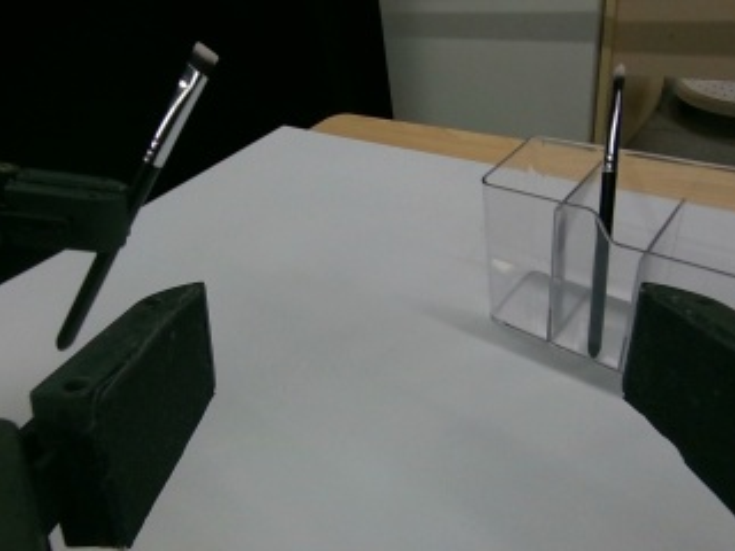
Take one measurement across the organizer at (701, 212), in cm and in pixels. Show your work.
Physical size ≈ 11.3 cm
Edges: (614, 368), (647, 155)
Size in the image = √((647 - 614)² + (368 - 155)²) = 216 px
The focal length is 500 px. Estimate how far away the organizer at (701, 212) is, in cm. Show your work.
Depth = focal length · physical size / size in the image = 500 · 11.3 / 216 = 26.2 cm
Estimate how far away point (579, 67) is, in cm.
136.4
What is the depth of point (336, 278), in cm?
38.3
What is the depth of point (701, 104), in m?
1.61
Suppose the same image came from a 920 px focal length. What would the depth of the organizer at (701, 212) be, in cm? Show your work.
Depth = focal length · physical size / size in the image = 920 · 11.3 / 216 = 48.1 cm
